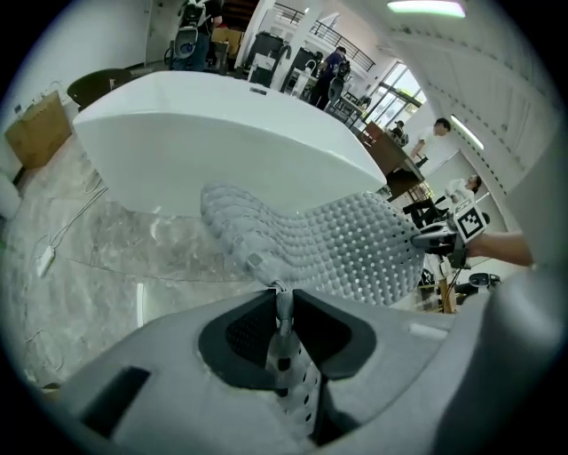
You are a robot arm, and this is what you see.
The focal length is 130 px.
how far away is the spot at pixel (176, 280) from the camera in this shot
51.3 centimeters
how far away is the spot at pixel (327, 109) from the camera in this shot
261.6 centimeters
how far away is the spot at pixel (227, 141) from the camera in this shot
35.7 centimeters
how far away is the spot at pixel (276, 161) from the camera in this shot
45.5 centimeters
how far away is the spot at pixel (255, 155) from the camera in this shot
41.9 centimeters
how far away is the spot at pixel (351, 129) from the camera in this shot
308.1 centimeters
